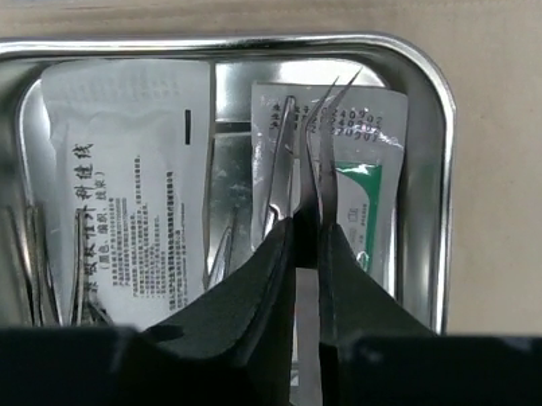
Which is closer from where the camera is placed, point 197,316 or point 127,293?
point 197,316

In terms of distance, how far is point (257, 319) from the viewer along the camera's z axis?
0.082 metres

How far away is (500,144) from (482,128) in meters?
0.011

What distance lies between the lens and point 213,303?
9.0 cm

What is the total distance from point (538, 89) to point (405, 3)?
65mm

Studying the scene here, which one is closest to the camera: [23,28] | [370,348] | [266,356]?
[370,348]

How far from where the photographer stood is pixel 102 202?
203mm

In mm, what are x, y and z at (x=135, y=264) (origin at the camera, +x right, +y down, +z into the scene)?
(-51, 23, 211)

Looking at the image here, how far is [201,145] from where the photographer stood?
0.647ft

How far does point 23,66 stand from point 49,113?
0.062ft

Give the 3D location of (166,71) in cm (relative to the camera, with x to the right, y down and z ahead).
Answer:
(-3.6, -4.6, 18.7)

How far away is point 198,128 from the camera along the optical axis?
195mm

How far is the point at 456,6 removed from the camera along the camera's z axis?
7.39 inches

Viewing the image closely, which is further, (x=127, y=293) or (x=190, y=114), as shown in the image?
(x=127, y=293)

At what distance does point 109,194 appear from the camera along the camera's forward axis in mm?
202

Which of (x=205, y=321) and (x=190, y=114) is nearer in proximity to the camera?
(x=205, y=321)

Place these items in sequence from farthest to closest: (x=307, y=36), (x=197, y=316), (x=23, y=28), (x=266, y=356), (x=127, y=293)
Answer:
1. (x=127, y=293)
2. (x=23, y=28)
3. (x=307, y=36)
4. (x=197, y=316)
5. (x=266, y=356)

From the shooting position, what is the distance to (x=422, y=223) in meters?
0.190

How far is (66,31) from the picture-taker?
18.7 cm

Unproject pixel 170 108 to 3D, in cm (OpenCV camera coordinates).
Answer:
(-3.6, -3.4, 19.2)

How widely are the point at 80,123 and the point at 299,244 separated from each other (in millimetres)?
107

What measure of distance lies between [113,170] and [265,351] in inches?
5.86

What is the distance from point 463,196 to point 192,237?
10.9cm
